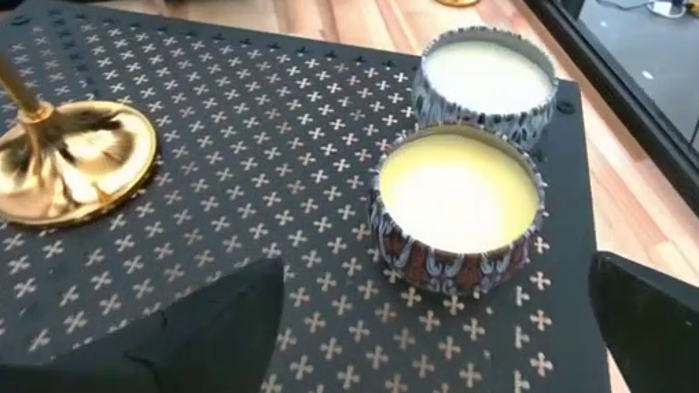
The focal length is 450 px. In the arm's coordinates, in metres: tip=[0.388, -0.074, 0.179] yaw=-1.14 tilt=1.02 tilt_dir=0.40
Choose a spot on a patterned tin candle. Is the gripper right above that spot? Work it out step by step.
Patterned tin candle: pixel (459, 206)
Going straight down, the gripper lands at: (420, 348)
Gap right in the image ≈ 0.011 m
Gap up in the image ≈ 0.036 m
Image right, in the arm's axes = (cos(yaw), sin(yaw)) = (cos(-1.14), sin(-1.14)) = (0.418, -0.909)
Image up, in the arm's axes = (-sin(yaw), cos(yaw)) = (0.909, 0.418)
Move = gap right · image right + gap up · image up = 0.011 · (0.418, -0.909) + 0.036 · (0.909, 0.418) = (0.037, 0.005) m
Goal = tip + move = (0.388, -0.074) + (0.037, 0.005) = (0.425, -0.069) m
Distance to move = √(0.037² + 0.005²) = 0.037 m
Lined up (within 0.02 m)? 0.037 ≥ 0.02, so no
